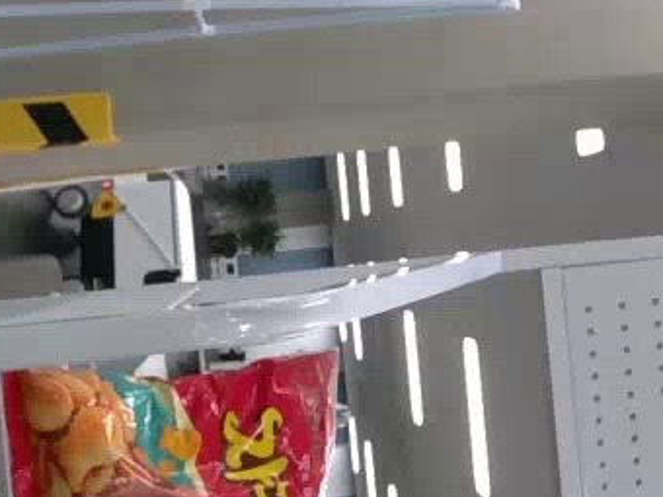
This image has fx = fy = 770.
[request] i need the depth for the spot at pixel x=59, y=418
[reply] 15.8 in from the camera.
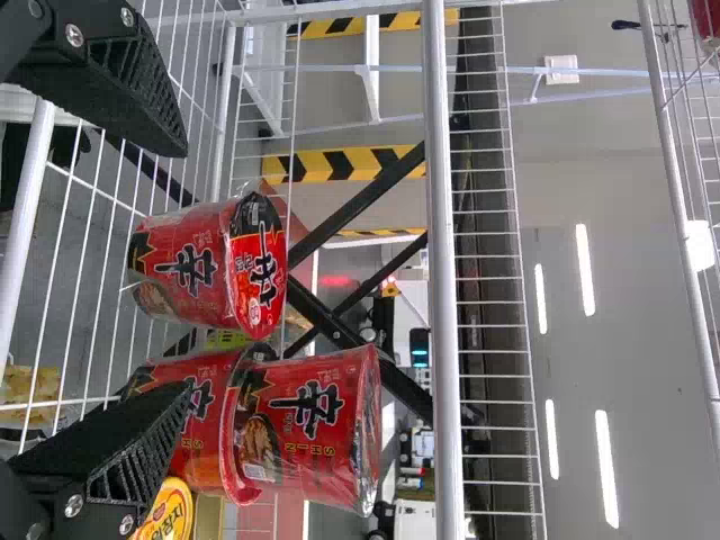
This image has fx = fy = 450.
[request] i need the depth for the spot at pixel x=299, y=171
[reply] 68.7 in from the camera.
